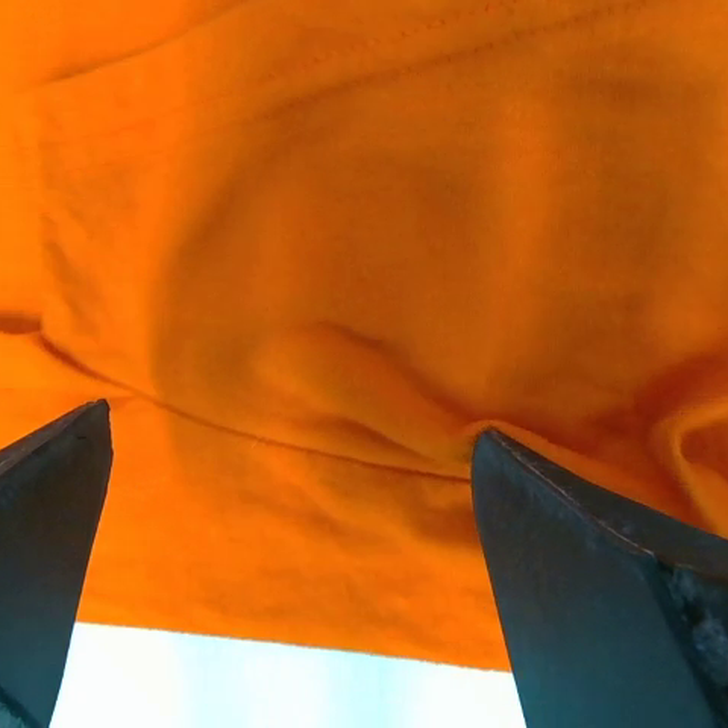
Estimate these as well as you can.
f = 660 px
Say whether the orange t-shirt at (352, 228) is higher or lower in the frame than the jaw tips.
Higher
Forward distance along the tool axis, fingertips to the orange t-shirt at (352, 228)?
Around 3.8cm
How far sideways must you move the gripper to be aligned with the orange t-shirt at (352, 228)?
1.6cm to the right
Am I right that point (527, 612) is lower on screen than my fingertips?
Yes
